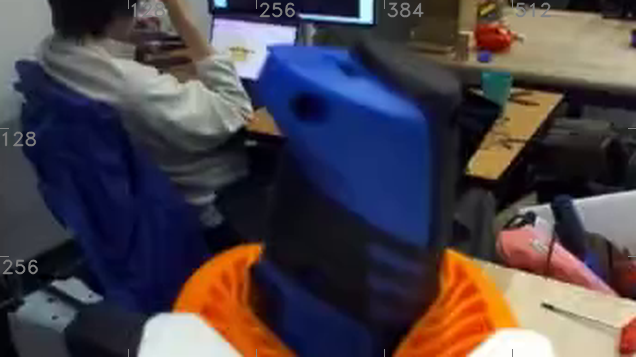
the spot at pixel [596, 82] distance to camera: 2.11 meters
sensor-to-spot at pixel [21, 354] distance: 0.55 meters
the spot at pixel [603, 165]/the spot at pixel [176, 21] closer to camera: The spot at pixel [176, 21]
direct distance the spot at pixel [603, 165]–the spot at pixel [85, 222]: 2.15 meters
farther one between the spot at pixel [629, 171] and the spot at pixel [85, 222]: The spot at pixel [629, 171]
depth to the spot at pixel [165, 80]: 1.62 meters
